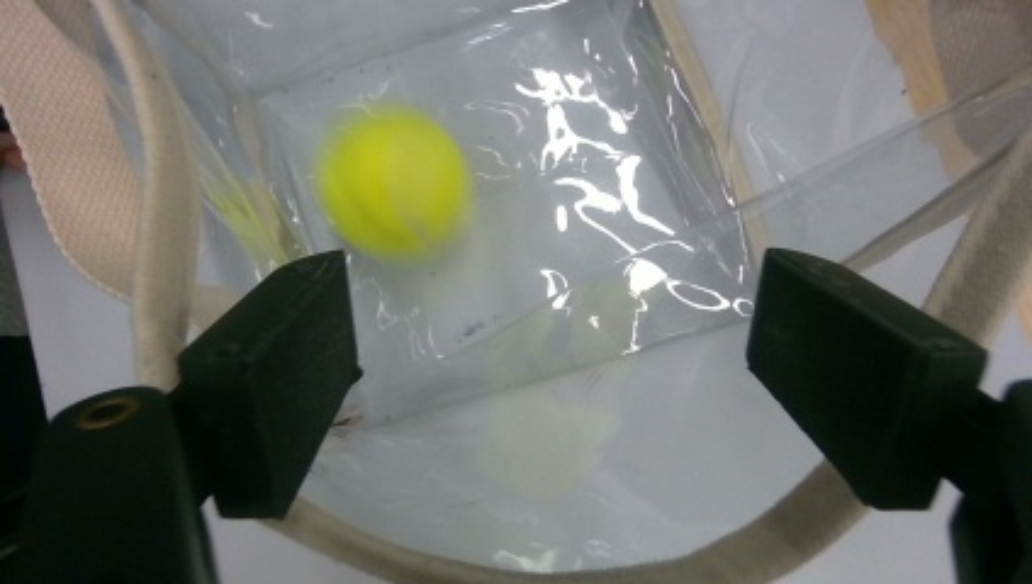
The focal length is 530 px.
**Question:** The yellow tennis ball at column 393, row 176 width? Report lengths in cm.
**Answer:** My estimate is 8.1 centimeters.

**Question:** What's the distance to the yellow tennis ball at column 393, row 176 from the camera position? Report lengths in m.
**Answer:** About 0.270 meters.

